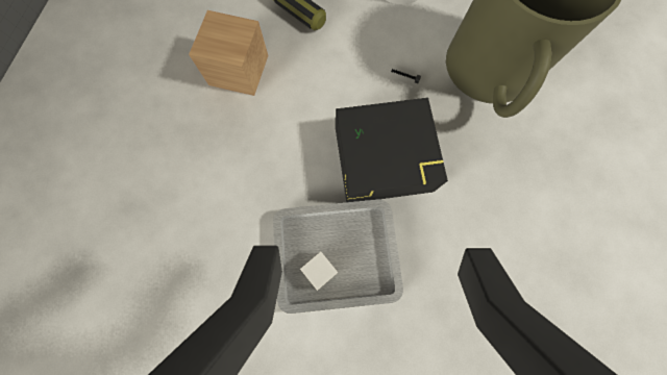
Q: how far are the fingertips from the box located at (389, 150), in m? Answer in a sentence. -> The Euclidean distance from the gripper fingertips to the box located at (389, 150) is 0.151 meters.
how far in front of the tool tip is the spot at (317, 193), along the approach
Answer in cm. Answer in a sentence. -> Along the gripper's pointing direction, the spot at (317, 193) lies ahead of the fingertips by 14.7 centimeters.
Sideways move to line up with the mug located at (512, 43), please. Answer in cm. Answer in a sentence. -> Compared with the fingertips, the mug located at (512, 43) sits off to the side by 11.0 centimeters right.
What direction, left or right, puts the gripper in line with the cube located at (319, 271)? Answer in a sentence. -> The cube located at (319, 271) is positioned to the gripper's left.
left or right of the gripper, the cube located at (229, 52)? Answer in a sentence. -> To bring the tool in line with the cube located at (229, 52), nudge it left.
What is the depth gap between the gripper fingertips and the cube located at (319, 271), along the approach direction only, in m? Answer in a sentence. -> In the pointing direction, the distance still to close between the jaws and the cube located at (319, 271) is 0.084 meters.
